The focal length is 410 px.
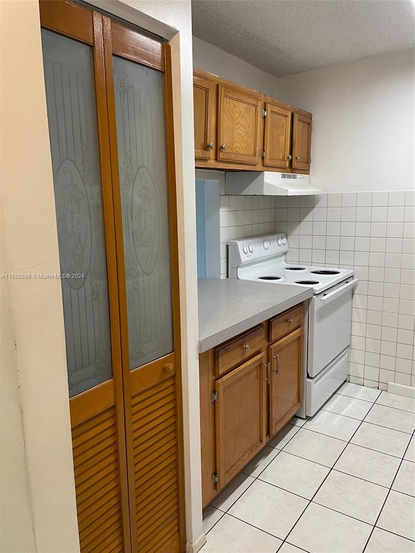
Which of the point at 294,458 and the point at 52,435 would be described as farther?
the point at 294,458

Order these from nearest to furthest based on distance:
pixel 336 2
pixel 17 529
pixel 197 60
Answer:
1. pixel 17 529
2. pixel 336 2
3. pixel 197 60

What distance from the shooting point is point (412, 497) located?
6.80ft

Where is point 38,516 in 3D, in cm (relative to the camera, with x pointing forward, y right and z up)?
(103, -42, -60)

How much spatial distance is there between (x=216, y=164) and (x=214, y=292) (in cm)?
75

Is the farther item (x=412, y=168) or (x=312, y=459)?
(x=412, y=168)

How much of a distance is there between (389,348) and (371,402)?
0.44 m

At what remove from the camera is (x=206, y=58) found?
2.57m

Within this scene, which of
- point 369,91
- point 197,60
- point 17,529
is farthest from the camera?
point 369,91

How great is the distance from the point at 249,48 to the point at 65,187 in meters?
2.06

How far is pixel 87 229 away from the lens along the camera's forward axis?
1229 mm

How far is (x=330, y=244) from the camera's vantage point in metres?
3.31

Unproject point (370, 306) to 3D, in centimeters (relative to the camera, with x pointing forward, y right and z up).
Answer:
(321, 127, -24)

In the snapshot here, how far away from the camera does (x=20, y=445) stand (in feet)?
3.20

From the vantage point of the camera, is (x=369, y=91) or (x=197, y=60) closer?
(x=197, y=60)

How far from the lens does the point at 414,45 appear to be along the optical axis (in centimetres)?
273

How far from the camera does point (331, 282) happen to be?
2.80 m

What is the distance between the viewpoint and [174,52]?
4.69 ft

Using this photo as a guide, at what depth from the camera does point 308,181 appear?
3.30m

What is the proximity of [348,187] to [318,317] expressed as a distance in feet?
3.73

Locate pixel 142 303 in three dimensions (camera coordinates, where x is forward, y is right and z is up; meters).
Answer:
(1.45, -0.23, -0.10)

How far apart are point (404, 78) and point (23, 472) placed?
3.19m

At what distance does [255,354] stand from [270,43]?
1.94 metres
